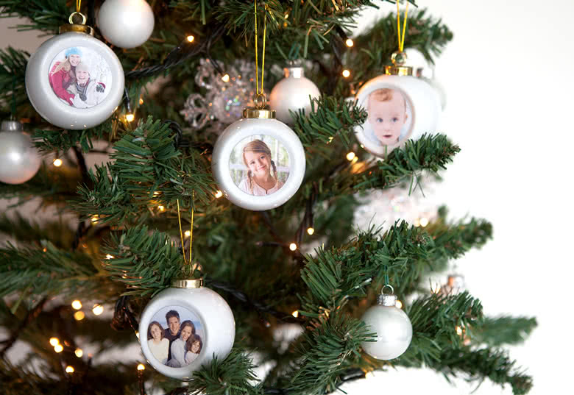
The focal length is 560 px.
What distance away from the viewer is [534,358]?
102cm

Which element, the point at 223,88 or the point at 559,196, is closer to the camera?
the point at 223,88

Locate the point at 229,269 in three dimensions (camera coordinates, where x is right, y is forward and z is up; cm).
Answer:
(-8, 74, -10)

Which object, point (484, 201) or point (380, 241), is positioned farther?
point (484, 201)

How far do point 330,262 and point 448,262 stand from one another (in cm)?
35

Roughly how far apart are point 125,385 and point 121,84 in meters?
0.36

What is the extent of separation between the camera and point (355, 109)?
500 mm

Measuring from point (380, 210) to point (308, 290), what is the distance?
21 centimetres

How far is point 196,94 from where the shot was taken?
0.66 m

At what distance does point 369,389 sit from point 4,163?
2.35 ft

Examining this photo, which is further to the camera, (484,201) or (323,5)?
(484,201)

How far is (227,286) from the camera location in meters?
0.58

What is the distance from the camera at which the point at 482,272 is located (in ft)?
3.40

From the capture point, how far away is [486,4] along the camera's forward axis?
3.26 feet

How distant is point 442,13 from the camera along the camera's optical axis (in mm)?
1008

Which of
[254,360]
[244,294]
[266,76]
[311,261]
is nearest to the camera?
[311,261]

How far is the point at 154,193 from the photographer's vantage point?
0.48 metres

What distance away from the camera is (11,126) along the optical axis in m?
0.61

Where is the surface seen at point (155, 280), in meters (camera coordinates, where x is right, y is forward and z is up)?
(-0.12, 0.49, -0.07)

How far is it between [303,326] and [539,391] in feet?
2.21

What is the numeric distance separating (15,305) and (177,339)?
0.70 feet

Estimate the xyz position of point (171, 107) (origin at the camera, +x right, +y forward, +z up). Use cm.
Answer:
(-15, 70, 11)

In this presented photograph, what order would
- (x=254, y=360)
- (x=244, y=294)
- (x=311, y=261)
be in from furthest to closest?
(x=254, y=360) > (x=244, y=294) > (x=311, y=261)
